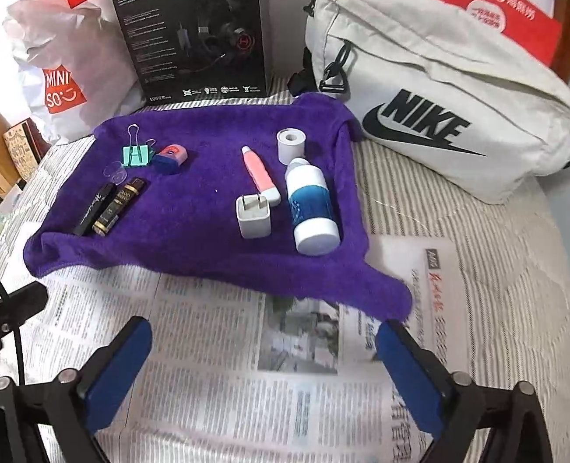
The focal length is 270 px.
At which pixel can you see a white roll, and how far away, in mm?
(291, 145), 263 mm

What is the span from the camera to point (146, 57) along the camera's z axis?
0.309 m

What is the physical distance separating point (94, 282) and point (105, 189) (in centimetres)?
11.5

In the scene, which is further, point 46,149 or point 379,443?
point 46,149

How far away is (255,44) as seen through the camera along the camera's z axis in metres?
0.306

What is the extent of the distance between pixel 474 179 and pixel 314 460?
1.040 ft

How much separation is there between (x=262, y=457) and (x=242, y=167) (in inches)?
10.78

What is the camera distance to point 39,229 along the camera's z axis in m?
0.204

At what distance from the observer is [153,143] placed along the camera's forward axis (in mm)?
319

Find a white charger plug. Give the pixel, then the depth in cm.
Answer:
(254, 217), 21.6 cm

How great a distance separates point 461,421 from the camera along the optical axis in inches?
1.81

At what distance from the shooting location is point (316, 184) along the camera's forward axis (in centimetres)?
22.6

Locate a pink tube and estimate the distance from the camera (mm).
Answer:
[259, 173], 266 mm

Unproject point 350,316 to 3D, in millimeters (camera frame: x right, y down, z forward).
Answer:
(53, 66, 201)

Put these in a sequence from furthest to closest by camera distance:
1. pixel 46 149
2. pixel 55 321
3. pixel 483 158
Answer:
pixel 46 149 → pixel 483 158 → pixel 55 321

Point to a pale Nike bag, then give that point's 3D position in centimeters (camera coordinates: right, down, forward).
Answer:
[442,106], at (16.3, -12.7, 21.9)

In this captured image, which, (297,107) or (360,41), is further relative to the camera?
(297,107)

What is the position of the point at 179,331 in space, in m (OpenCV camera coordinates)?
(-0.085, 0.081, 0.195)

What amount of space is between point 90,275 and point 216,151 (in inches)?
7.92

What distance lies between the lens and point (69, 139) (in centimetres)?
34.9

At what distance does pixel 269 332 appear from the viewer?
7.74 inches
